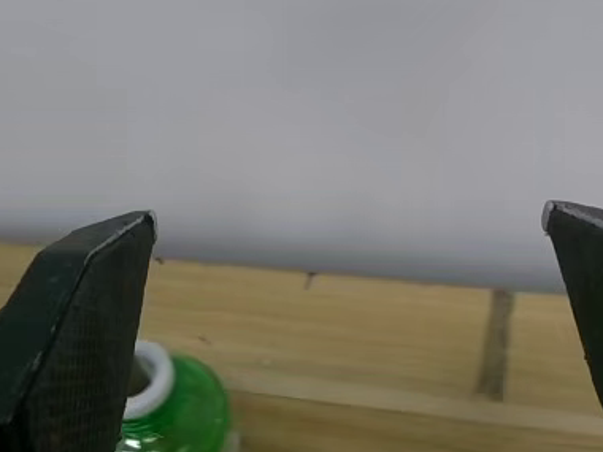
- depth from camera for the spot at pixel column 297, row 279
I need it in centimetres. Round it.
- Roughly 26 centimetres
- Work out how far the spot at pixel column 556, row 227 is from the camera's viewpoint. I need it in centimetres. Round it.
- Roughly 10 centimetres
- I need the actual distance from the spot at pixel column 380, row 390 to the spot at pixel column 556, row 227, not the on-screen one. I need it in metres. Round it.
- Roughly 0.13 metres
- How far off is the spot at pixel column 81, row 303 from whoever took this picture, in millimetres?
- Roughly 71 millimetres
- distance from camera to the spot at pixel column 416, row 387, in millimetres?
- Roughly 217 millimetres
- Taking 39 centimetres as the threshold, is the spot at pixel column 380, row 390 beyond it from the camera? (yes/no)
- No
